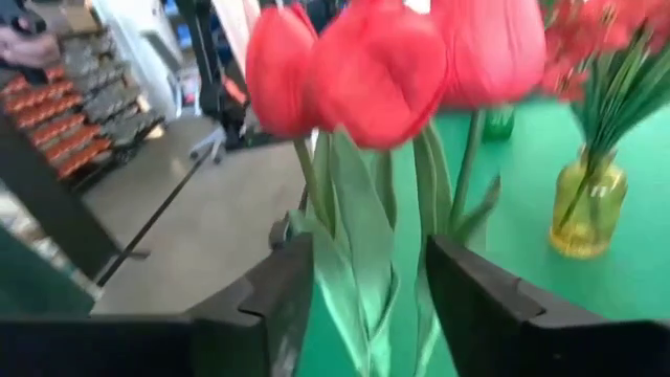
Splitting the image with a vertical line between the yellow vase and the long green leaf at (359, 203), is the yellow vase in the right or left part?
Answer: right
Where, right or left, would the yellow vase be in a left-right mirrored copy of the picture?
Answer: left
